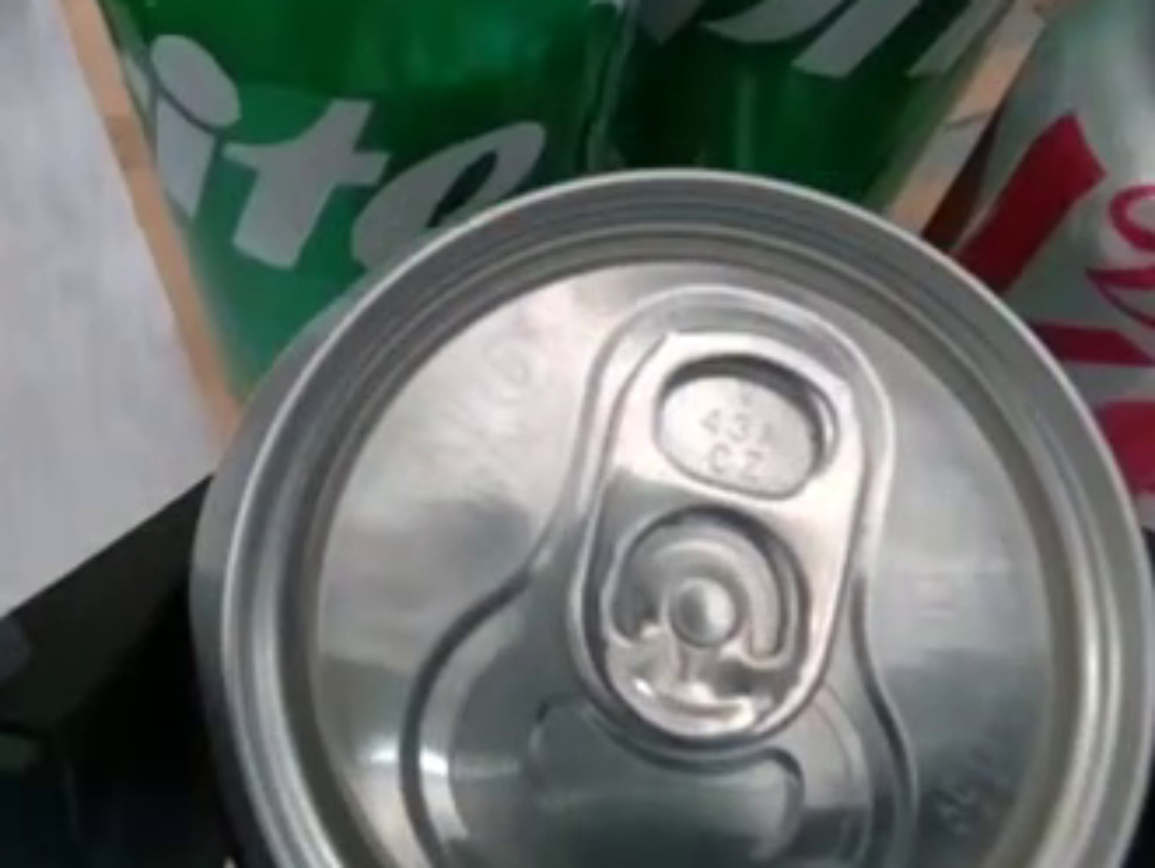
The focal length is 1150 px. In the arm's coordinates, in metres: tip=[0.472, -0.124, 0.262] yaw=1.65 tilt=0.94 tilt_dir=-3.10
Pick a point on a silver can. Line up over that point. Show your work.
Silver can: pixel (684, 565)
Going straight down, the gripper lands at: (629, 547)
Gap right in the image ≈ -0.001 m
Gap up in the image ≈ -0.015 m
Image right, in the arm's axes = (cos(yaw), sin(yaw)) = (cos(1.65), sin(1.65)) = (-0.079, 0.997)
Image up, in the arm's axes = (-sin(yaw), cos(yaw)) = (-0.997, -0.079)
Move = gap right × image right + gap up × image up = -0.001 × (-0.079, 0.997) + (-0.015) × (-0.997, -0.079) = (0.015, 0.000) m
New position = tip + move = (0.472, -0.124) + (0.015, 0.000) = (0.487, -0.124) m
Length of the move = √(0.015² + 0.000²) = 0.015 m
Already lined up (within 0.02 m)? 0.015 < 0.02, so yes
